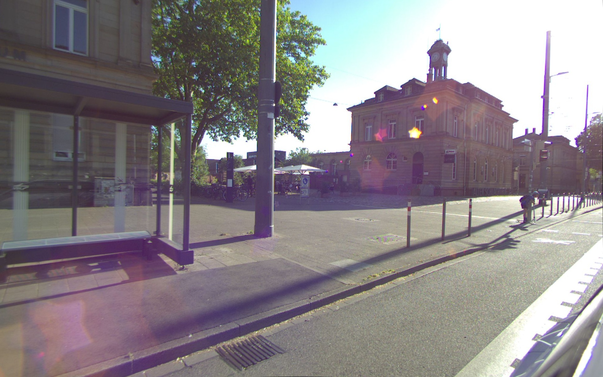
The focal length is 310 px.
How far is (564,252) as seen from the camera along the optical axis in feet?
23.2

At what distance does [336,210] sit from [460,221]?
5363 millimetres

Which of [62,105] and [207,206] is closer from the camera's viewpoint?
[62,105]

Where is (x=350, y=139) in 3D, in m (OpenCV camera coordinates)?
(6.84, -5.56, 39.97)

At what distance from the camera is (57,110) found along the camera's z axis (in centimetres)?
490

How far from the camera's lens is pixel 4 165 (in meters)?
10.4

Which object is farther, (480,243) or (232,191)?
(232,191)

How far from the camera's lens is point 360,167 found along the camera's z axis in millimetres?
38826

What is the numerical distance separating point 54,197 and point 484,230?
48.8 ft

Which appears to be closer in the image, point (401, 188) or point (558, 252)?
point (558, 252)

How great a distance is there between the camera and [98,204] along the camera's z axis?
11.7 metres

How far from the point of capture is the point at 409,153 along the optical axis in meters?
33.6

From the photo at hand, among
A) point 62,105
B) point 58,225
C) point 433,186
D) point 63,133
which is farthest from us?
point 433,186

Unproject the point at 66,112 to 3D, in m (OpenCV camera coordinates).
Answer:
(-3.67, -1.12, 4.95)

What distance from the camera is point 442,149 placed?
30.9 m

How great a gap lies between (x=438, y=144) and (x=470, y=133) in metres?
5.64

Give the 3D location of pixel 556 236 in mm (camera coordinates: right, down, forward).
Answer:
(7854, 1488, 9448)

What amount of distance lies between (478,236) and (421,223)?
2404 millimetres

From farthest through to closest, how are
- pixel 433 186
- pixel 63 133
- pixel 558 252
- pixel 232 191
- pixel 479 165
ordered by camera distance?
1. pixel 479 165
2. pixel 433 186
3. pixel 232 191
4. pixel 63 133
5. pixel 558 252

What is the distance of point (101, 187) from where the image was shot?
11.7 m

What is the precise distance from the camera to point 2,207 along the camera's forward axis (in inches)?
392

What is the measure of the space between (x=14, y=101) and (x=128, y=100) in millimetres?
1950

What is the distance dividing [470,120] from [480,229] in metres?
27.8
